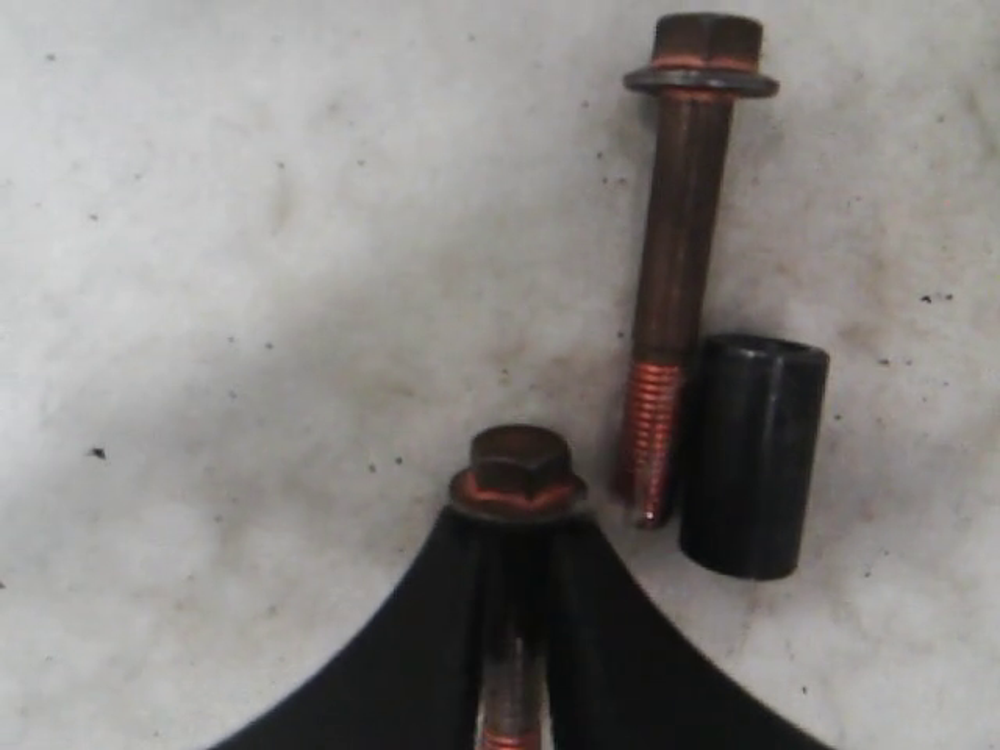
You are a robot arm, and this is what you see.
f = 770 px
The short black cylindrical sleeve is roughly 1.8 cm across.
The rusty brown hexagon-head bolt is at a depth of 11.0 cm.
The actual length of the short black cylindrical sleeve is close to 3.6 cm.
